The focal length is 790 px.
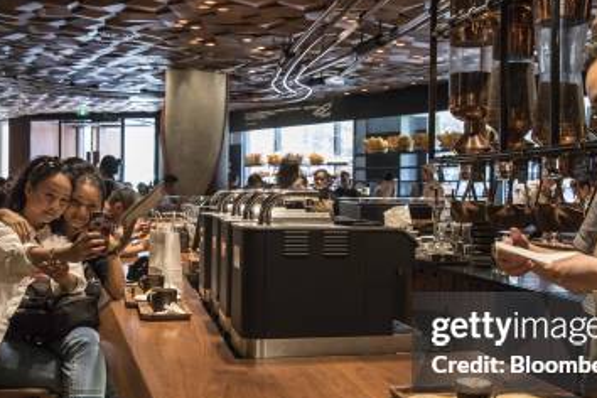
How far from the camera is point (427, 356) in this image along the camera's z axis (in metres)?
1.52

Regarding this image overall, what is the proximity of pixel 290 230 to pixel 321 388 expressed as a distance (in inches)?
15.1

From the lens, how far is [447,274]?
466 centimetres

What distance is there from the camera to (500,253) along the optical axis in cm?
154

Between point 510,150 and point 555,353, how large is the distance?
133 cm

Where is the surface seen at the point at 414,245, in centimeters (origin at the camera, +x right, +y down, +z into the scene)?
(28, 11, 190)

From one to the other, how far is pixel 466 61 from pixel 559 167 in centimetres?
70

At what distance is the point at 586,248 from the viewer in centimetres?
185

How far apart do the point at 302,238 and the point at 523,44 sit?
135cm

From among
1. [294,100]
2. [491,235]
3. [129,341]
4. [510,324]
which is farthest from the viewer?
[294,100]

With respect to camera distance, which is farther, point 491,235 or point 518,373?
point 491,235

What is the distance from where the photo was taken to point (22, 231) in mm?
2681

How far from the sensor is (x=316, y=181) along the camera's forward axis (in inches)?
420

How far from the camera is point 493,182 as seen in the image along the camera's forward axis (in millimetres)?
3194

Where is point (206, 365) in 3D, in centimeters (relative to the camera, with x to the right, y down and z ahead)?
(-21, 38, 180)

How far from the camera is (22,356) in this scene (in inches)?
102

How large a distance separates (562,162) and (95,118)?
20105mm

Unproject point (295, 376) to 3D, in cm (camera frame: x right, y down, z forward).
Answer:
(-1, 38, 169)

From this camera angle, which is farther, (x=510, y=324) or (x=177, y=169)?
(x=177, y=169)

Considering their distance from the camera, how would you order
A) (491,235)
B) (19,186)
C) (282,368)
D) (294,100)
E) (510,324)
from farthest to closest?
1. (294,100)
2. (491,235)
3. (19,186)
4. (282,368)
5. (510,324)

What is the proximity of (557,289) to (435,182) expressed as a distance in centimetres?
151

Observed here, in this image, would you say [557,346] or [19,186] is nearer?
[557,346]

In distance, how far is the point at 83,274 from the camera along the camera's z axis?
119 inches
